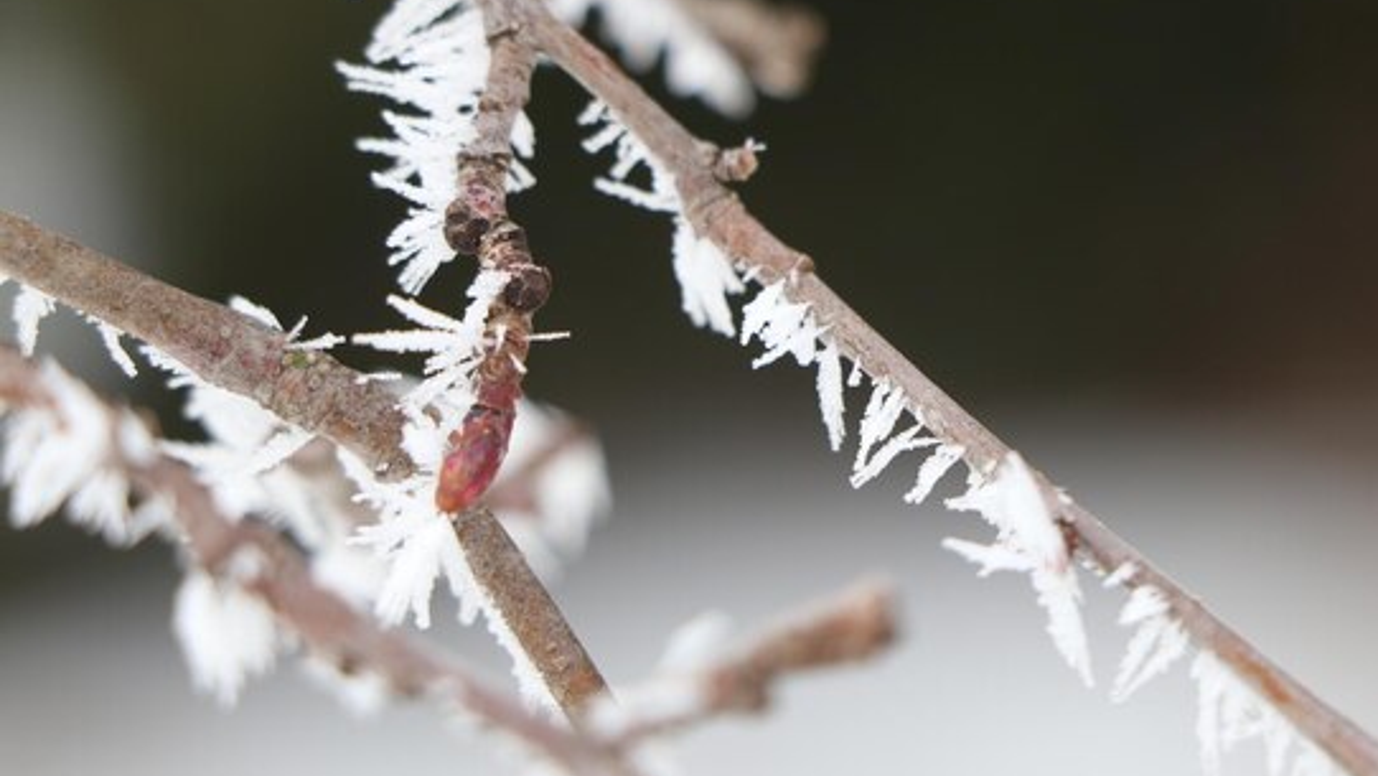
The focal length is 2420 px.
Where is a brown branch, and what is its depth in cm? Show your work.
Pixel: (499, 260)
Edge pixels: (469, 505), (509, 26)
Size in the image = √((509 - 469)² + (505 - 26)²) = 481 px
Actual size ≈ 3.4 cm
Distance from the camera = focal length × actual size / size in the image = 2420 × 3.4 / 481 = 17.1 cm
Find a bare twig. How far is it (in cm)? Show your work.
Pixel: (753, 667)
Edge pixels: (601, 734), (893, 606)
Size in the image = √((893 - 601)² + (734 - 606)²) = 319 px
Actual size ≈ 1.7 cm
Distance from the camera = focal length × actual size / size in the image = 2420 × 1.7 / 319 = 12.9 cm
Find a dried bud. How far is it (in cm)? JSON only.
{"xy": [474, 456], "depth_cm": 16.2}
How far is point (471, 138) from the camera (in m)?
0.185
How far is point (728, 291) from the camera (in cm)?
20.5
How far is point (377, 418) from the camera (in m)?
0.179
